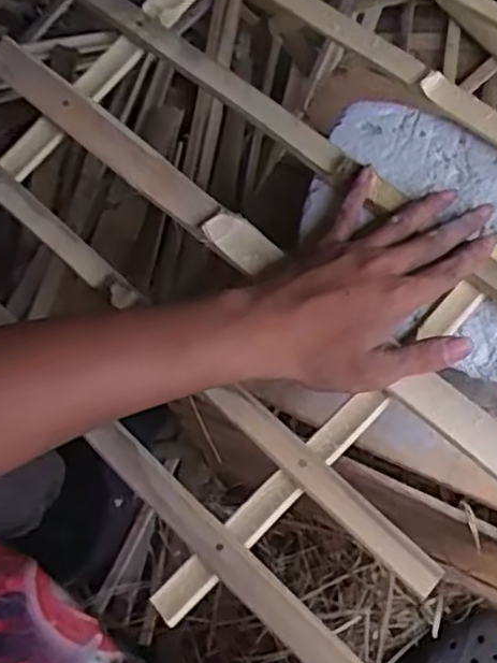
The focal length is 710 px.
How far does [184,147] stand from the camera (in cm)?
105.2

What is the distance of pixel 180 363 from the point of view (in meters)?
0.39

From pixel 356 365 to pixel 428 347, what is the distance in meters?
0.05

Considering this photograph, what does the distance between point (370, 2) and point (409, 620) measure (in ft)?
2.69

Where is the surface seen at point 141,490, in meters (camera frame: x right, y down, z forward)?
(-0.061, 0.095, 0.438)

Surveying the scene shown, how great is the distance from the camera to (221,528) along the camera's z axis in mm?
413

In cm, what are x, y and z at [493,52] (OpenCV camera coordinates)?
(34.0, -38.6, 93.0)

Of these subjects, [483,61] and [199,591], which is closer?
[199,591]

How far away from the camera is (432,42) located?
1003mm

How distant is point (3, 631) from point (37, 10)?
3.057ft

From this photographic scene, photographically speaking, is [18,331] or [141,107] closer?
[18,331]

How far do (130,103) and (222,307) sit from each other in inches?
26.47

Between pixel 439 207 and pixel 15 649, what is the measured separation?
44.4 cm

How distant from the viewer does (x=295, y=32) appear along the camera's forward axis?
103.7 centimetres

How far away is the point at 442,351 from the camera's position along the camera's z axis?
418 mm

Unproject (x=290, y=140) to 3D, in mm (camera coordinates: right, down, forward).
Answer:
(34, -140, 518)

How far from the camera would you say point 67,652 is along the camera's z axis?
55.2 cm

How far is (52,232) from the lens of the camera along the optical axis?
514mm

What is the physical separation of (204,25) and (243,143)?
0.660ft

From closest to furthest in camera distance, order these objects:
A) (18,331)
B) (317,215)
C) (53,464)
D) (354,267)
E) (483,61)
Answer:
(18,331)
(354,267)
(317,215)
(53,464)
(483,61)

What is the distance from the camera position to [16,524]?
675 millimetres

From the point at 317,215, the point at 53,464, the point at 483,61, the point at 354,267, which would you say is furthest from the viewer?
the point at 483,61

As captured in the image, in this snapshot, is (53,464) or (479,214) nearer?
(479,214)
